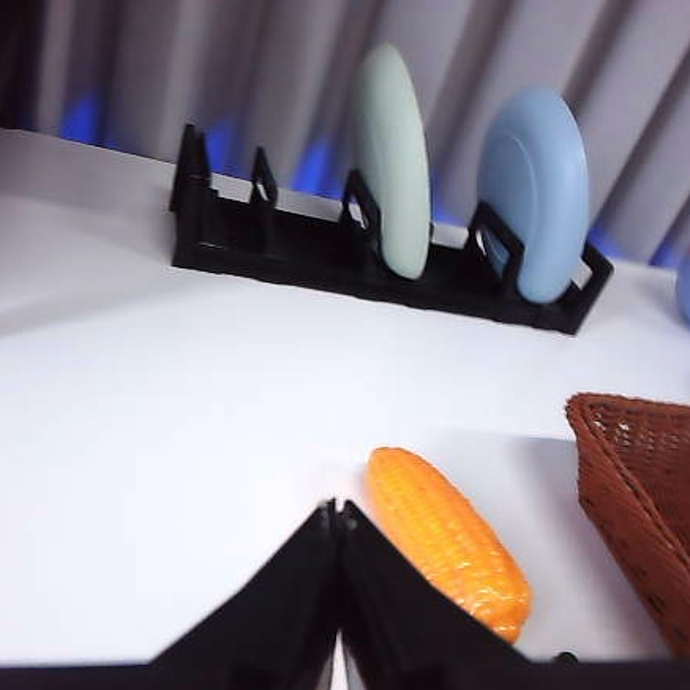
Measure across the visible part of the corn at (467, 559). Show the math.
Physical span: about 12.3 cm
Endpoints: (370, 462), (525, 617)
Span in pixels = sqrt((525 - 370)^2 + (617 - 462)^2) = 219 px
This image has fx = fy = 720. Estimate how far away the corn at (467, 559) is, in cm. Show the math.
Depth = focal length * physical span / span in pixels = 720 * 12.3 / 219 = 40.4 cm
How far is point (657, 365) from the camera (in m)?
0.733
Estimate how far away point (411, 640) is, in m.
0.082
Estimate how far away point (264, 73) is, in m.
0.752
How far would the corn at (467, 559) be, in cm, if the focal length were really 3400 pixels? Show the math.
Depth = focal length * physical span / span in pixels = 3400 * 12.3 / 219 = 191.0 cm
